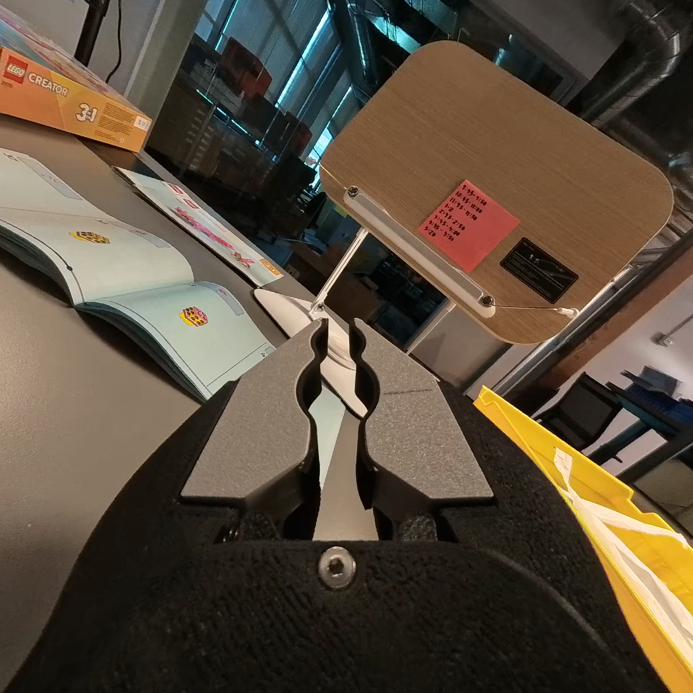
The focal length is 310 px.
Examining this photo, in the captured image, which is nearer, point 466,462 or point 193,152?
point 466,462

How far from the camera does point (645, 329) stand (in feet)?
13.365

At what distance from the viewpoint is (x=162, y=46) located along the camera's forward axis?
2.626 m

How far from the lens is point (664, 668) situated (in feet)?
0.389

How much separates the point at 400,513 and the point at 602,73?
3.538 metres

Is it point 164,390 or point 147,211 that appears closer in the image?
point 164,390

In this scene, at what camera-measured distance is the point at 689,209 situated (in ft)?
8.262

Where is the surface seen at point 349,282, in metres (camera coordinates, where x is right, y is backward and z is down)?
(0.023, -2.904, -0.589)

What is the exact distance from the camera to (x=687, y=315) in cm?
396.5

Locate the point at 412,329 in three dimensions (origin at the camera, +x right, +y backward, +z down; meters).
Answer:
(0.891, -4.314, -0.227)

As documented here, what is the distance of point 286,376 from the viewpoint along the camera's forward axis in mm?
97

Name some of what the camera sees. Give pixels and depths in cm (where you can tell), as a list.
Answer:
- wooden-backed stand (492, 169): 35.7 cm
- orange box (66, 100): 36.6 cm
- dark table (46, 400): 13.9 cm
- closed leaflet (208, 222)
- open booklet (127, 266): 23.4 cm

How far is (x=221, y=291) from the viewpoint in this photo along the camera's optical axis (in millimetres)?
295

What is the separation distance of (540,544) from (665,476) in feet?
20.782

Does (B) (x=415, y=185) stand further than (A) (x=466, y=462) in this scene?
Yes

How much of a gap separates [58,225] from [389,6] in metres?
4.802

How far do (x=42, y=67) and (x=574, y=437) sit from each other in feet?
11.081

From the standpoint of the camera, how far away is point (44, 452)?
0.123 meters
